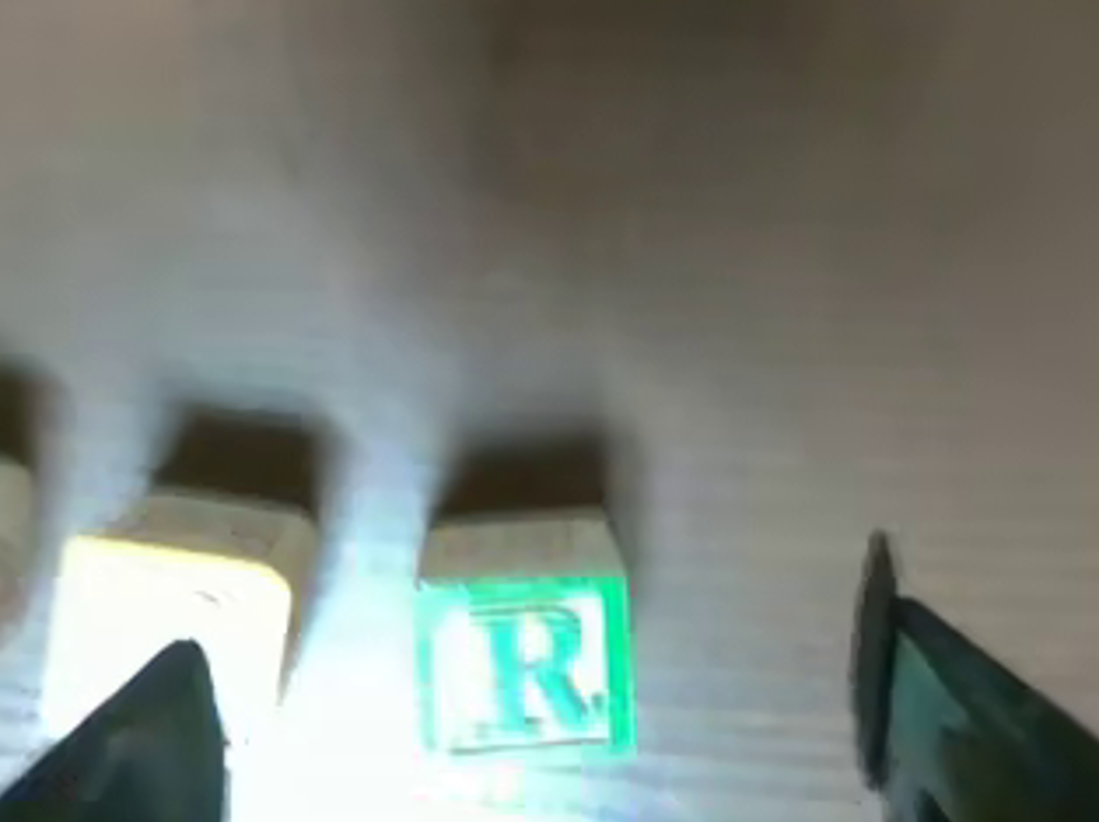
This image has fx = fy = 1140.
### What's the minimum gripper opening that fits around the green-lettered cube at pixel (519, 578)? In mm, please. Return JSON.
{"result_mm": 29}

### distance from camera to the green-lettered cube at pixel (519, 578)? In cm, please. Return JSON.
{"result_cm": 15.9}

